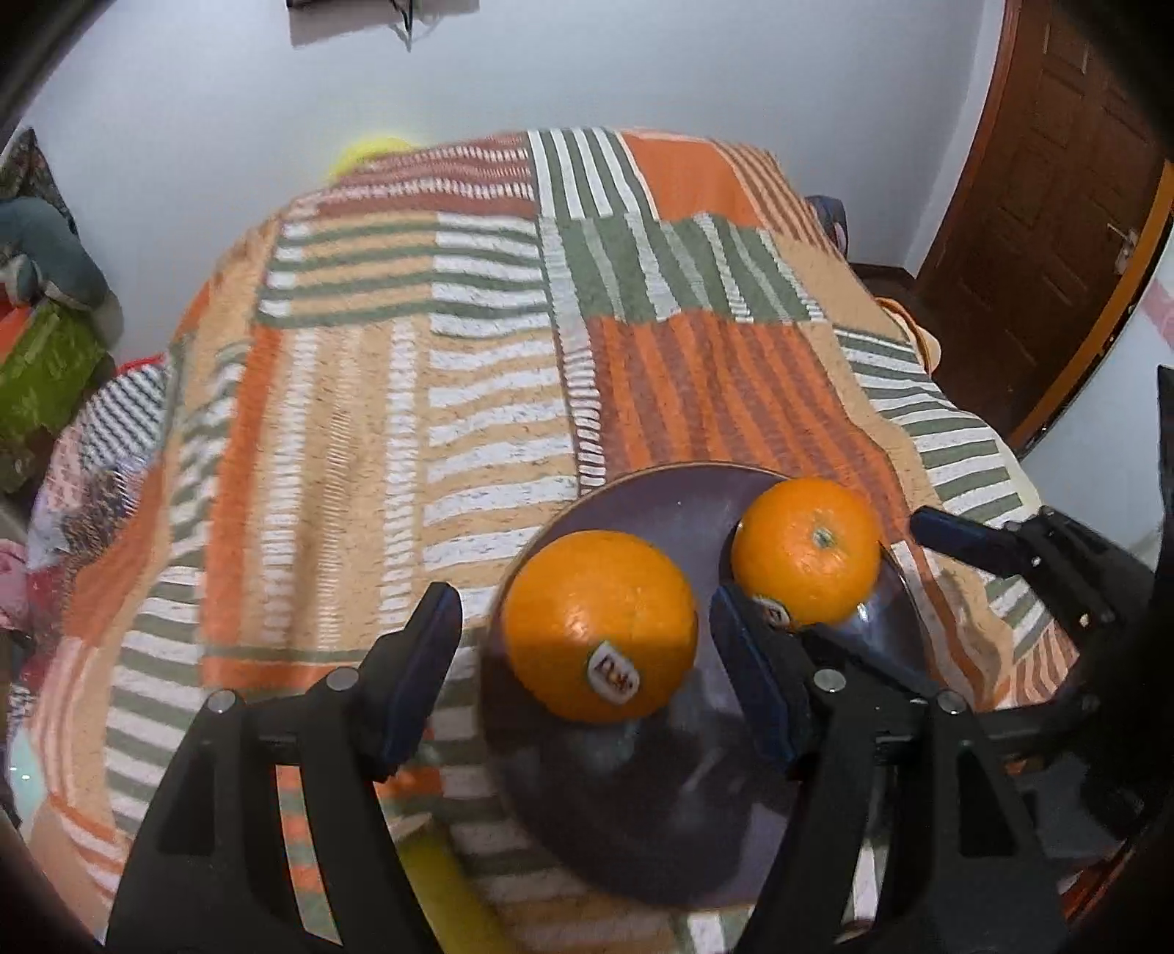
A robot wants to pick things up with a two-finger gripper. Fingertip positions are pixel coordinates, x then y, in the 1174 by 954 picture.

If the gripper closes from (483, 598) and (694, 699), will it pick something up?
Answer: Yes

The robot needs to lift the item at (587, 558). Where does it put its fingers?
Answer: [[497, 565], [697, 702]]

